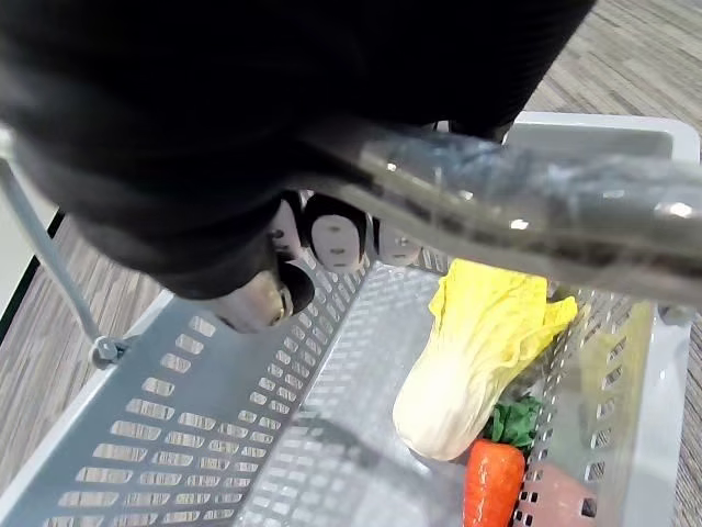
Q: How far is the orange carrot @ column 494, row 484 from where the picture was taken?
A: The image puts the orange carrot @ column 494, row 484 at a depth of 0.25 m.
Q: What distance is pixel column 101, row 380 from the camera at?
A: The distance between the camera and pixel column 101, row 380 comes out to 0.19 m.
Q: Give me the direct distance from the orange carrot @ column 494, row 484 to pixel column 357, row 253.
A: A string stretched from the orange carrot @ column 494, row 484 to pixel column 357, row 253 would measure 0.25 m.
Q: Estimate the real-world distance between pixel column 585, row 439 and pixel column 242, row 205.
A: Measured in 3D, the distance from pixel column 585, row 439 to pixel column 242, row 205 is 0.21 m.
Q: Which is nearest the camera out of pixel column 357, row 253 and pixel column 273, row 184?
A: Pixel column 357, row 253 and pixel column 273, row 184 differ in depth, and the closer of them is pixel column 273, row 184.
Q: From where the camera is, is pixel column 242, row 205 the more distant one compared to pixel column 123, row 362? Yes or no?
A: No.
